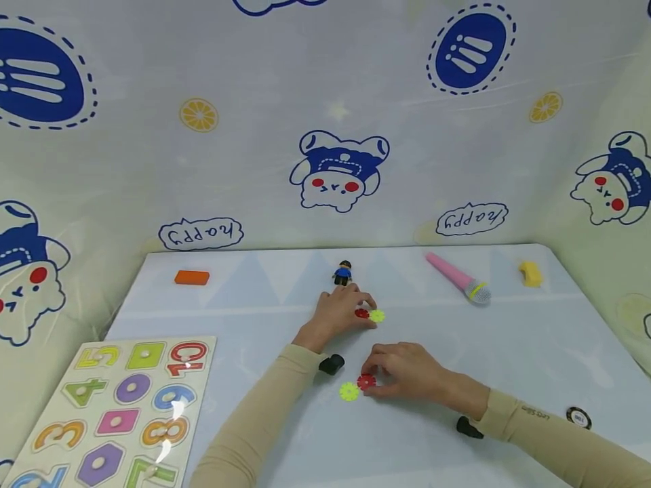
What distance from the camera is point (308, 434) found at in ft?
1.649

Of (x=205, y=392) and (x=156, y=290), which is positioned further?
(x=156, y=290)

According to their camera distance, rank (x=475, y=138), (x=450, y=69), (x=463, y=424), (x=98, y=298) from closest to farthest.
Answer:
(x=463, y=424), (x=450, y=69), (x=475, y=138), (x=98, y=298)

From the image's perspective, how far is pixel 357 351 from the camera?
582 mm

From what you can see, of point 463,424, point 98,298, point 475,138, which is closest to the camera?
point 463,424

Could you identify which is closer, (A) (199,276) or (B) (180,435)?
(B) (180,435)

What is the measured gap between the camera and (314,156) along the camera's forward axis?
2.044 feet

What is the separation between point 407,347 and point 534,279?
0.401 metres

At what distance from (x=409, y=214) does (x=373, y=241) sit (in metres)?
0.121

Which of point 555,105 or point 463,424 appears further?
point 555,105

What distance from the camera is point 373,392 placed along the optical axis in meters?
0.520

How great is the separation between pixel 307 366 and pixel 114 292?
458mm

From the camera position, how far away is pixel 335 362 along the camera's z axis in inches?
21.43

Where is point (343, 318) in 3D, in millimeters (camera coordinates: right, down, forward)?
(33, 143, 552)

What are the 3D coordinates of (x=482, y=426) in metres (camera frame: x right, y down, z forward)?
(0.215, 0.278, 0.414)

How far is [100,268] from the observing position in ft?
2.173

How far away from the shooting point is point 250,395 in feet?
1.422

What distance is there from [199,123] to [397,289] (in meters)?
0.519

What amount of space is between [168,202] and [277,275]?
274 mm

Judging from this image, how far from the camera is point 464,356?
1.880 ft

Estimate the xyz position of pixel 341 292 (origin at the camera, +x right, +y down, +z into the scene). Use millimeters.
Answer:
(32, 104, 621)

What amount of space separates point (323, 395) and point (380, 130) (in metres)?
0.532

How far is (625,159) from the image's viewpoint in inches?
22.14
